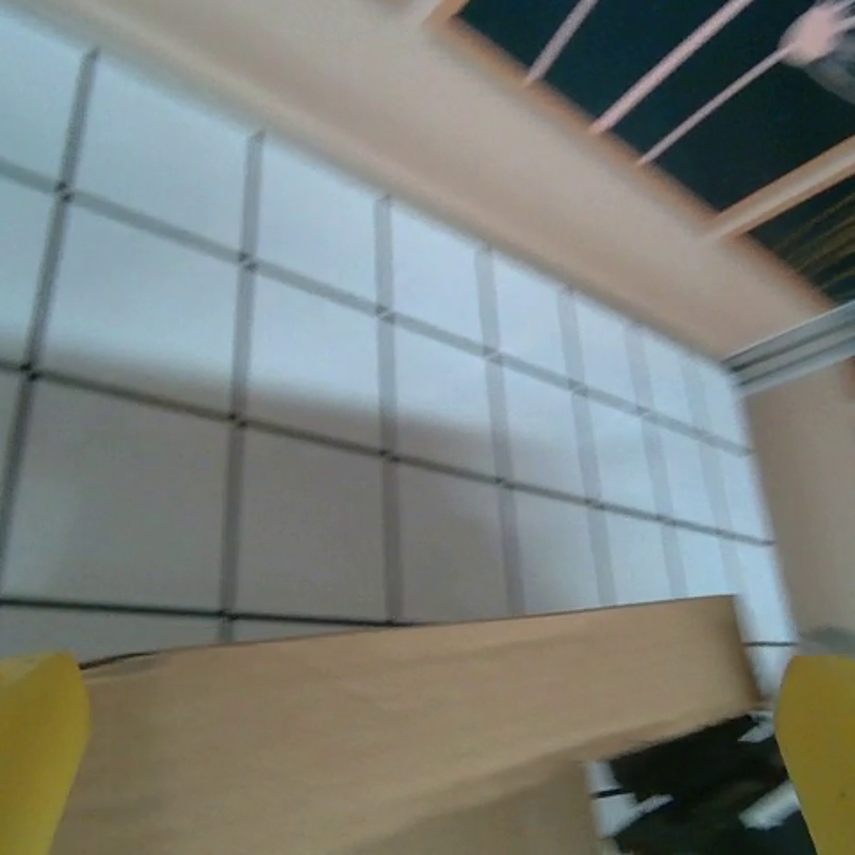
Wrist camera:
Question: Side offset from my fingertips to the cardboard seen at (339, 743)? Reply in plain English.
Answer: 2.2 cm left or so.

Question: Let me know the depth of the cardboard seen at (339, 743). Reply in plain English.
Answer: That's 17.1 cm.

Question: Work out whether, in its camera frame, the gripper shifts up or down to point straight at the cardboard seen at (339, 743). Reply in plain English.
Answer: Should be down.

